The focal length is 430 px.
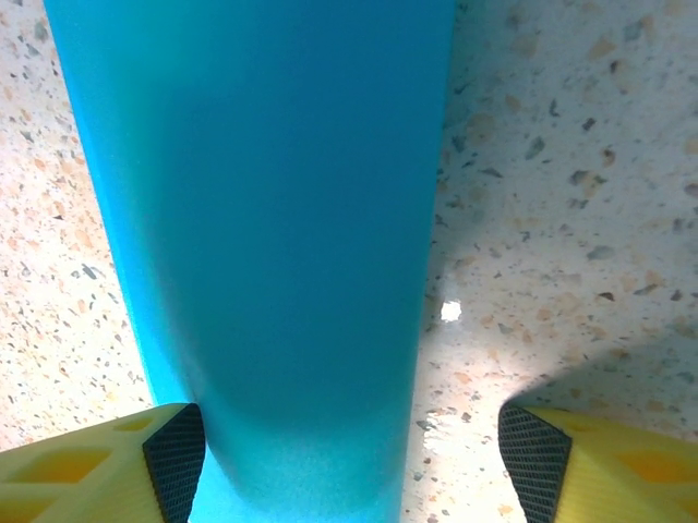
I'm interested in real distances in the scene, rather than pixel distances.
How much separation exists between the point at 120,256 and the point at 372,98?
0.246ft

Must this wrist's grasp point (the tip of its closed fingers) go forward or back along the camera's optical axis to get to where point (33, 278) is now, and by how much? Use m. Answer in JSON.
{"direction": "forward", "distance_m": 0.034}

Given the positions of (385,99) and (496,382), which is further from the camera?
(496,382)

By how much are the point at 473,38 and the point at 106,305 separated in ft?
0.374

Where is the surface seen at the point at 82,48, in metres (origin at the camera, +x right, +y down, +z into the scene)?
(-0.050, -0.040, 0.078)

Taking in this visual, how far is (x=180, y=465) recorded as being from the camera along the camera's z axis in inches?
3.22

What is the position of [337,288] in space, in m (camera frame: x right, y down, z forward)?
(-0.002, 0.004, 0.079)

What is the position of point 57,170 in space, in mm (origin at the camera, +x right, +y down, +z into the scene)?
(-72, -23, 103)

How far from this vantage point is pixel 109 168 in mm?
88

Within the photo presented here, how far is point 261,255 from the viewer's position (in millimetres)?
81

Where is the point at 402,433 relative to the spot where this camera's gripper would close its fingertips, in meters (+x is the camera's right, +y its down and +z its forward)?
(0.011, 0.004, 0.006)

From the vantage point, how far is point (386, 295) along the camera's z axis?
0.259ft

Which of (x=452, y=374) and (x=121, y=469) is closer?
(x=121, y=469)

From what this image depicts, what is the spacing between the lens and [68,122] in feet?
0.313

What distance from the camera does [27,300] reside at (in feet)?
0.437

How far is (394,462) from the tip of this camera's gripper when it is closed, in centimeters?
1.7

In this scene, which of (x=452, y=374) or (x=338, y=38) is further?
(x=452, y=374)

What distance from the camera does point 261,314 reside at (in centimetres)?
8.6

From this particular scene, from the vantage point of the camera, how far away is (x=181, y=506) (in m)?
0.082

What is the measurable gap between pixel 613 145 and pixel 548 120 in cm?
1.0

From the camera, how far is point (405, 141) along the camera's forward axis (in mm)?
67

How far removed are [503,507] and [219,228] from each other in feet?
0.304

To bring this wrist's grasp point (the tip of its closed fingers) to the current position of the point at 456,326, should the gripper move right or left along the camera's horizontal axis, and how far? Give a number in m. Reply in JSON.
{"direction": "right", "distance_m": 0.020}

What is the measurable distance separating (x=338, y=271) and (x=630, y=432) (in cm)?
5.8

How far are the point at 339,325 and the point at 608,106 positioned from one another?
0.184 ft
